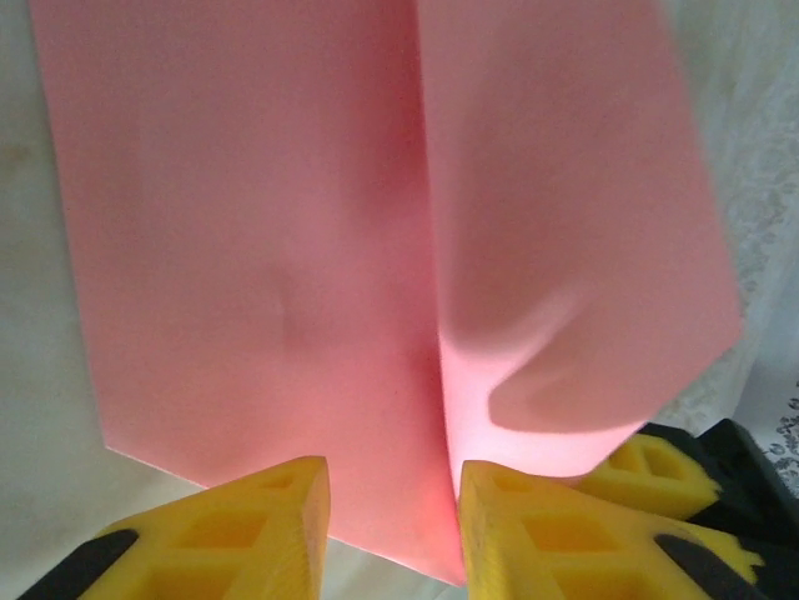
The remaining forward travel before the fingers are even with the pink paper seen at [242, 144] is 1.4 centimetres.
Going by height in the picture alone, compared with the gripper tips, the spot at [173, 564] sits lower.
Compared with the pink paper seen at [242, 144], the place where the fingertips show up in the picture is lower.
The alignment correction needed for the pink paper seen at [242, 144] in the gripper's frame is 2.5 centimetres to the left and 6.0 centimetres up.
